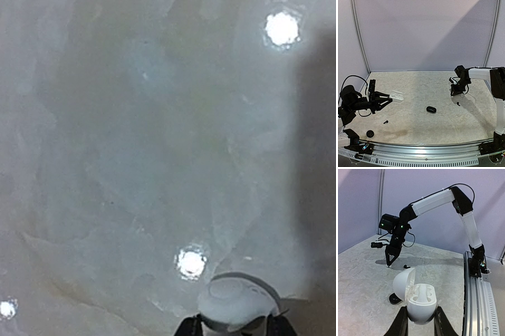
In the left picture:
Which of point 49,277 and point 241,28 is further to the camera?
point 49,277

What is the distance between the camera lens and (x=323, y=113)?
0.085 m

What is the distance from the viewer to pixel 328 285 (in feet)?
0.308

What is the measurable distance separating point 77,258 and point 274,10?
0.320ft

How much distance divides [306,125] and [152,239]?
0.055 metres

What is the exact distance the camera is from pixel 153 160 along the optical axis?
10.5cm

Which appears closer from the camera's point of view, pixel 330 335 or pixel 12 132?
pixel 330 335

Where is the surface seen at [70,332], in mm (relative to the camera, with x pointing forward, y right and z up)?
(137, -39, -64)

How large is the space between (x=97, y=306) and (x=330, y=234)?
82 mm

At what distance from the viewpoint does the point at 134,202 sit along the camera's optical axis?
0.363ft

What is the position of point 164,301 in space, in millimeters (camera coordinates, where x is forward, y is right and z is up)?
(115, -2, -42)

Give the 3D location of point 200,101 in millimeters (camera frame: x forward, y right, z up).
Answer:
(96, 8, 17)

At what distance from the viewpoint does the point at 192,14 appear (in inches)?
3.60

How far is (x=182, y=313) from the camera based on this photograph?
0.375 ft

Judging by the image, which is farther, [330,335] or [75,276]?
[75,276]

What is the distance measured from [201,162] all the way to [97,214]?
0.039 meters

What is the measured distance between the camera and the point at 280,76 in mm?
87

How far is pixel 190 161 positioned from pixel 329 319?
2.38 inches

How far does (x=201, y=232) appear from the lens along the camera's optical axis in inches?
4.12

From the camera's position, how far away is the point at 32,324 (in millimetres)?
146

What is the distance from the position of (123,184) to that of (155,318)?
1.80 inches
